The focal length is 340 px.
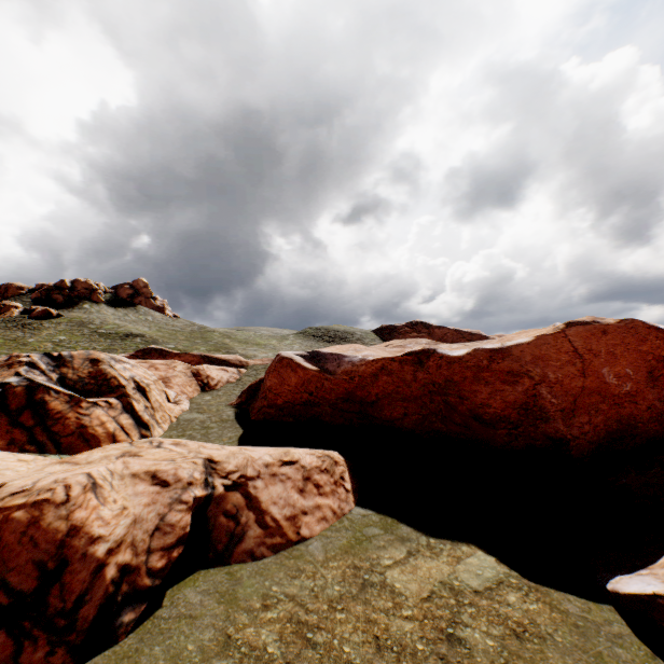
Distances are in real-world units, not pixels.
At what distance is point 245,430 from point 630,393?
25.1 meters

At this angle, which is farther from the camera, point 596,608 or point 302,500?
point 302,500

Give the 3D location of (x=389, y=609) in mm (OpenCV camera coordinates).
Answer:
(1871, 9032, 11038)

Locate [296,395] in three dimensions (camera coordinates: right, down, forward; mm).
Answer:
(-2661, 4886, 26177)

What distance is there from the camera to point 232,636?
383 inches

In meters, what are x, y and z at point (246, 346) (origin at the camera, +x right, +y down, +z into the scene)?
(-14.05, 2.58, 56.56)

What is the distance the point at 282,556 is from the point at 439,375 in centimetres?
1419

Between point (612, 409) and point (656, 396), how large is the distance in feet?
10.5

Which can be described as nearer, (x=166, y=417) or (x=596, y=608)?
(x=596, y=608)

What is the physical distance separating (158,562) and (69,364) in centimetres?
1691

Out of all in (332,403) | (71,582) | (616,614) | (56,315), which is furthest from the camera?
(56,315)

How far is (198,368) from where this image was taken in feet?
118

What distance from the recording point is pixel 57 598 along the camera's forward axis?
29.8 feet

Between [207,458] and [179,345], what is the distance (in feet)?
138

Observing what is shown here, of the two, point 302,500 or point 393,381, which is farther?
point 393,381

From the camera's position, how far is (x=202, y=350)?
50901 mm

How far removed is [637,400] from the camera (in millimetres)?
21072

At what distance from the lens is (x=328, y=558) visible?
43.1ft

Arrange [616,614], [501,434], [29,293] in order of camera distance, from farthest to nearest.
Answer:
[29,293]
[501,434]
[616,614]

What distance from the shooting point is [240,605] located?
10779 millimetres

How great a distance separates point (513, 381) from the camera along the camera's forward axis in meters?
20.7

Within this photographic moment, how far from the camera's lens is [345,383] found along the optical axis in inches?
965

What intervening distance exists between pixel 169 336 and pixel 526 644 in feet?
194
